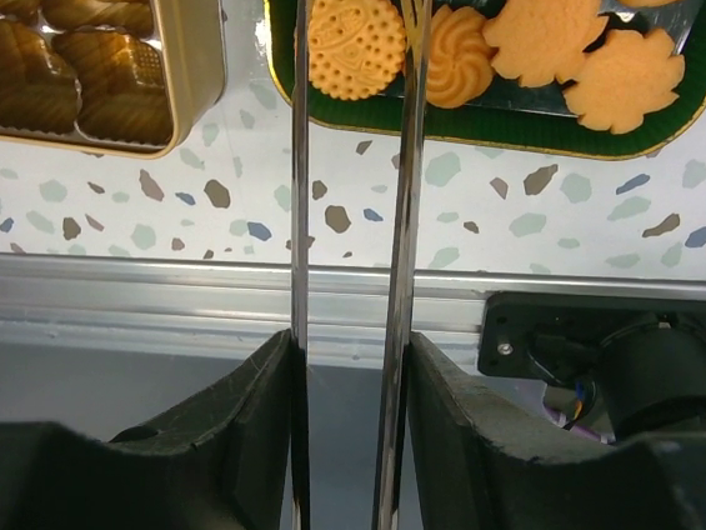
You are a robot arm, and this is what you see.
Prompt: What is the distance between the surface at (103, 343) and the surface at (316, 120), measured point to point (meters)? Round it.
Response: 0.27 meters

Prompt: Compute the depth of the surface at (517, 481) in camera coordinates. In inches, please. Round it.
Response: 2 inches

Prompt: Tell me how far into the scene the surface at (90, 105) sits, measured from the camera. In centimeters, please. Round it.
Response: 21 centimeters

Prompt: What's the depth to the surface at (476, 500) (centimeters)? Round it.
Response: 6 centimeters

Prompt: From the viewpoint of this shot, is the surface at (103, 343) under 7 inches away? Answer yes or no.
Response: No

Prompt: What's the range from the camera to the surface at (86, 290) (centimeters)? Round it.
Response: 35 centimeters

